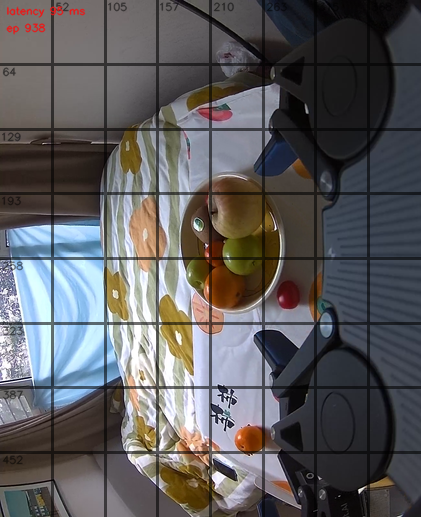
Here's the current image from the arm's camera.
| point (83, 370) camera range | 1465 millimeters |
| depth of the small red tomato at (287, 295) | 279 millimeters |
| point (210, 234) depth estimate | 350 millimeters |
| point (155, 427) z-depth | 1039 millimeters |
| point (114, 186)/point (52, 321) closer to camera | Point (114, 186) |
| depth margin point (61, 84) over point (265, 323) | 331 millimeters |
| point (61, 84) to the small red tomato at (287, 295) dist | 1059 millimeters |
